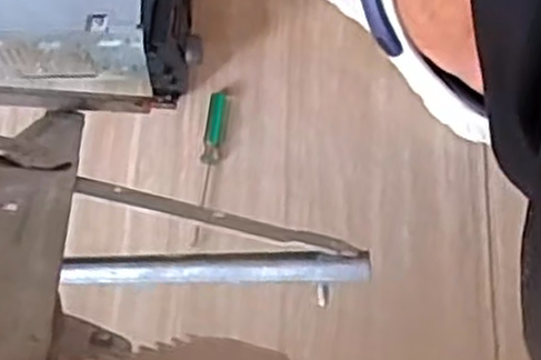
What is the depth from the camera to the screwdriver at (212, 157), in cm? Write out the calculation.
Edges: (220, 89), (197, 245)
Actual size across the line of sight ~ 11.4 cm
Apparent size = sqrt((220 - 197)**2 + (245 - 89)**2) = 158 px
Focal length ~ 850 px
Distance from the camera = focal length * actual size / apparent size = 850 * 11.4 / 158 = 61.3 cm
